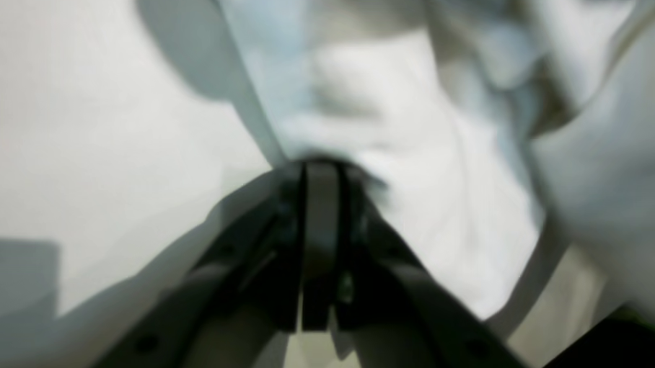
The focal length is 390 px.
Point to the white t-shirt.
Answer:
[413, 119]

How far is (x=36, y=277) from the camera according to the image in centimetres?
9.0

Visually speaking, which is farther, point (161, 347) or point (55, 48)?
point (55, 48)

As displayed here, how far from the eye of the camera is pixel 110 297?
9.9cm

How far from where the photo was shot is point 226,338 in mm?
71

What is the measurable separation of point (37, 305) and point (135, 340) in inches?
2.05

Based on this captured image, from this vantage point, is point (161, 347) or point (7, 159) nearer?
point (161, 347)

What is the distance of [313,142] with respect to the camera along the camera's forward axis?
0.11 meters

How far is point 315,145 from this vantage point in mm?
109

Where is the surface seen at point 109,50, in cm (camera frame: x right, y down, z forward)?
(-5.1, -3.1, 9.3)

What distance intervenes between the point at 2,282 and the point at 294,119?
81 millimetres

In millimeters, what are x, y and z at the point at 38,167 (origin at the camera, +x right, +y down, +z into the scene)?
(-66, -4, 89)

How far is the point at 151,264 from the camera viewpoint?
0.10 m

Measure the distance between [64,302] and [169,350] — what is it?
56 mm

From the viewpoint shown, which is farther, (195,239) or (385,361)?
(195,239)

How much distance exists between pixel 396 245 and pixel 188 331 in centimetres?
4.7

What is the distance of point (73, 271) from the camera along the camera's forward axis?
0.309 ft

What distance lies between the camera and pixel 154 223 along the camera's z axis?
103mm
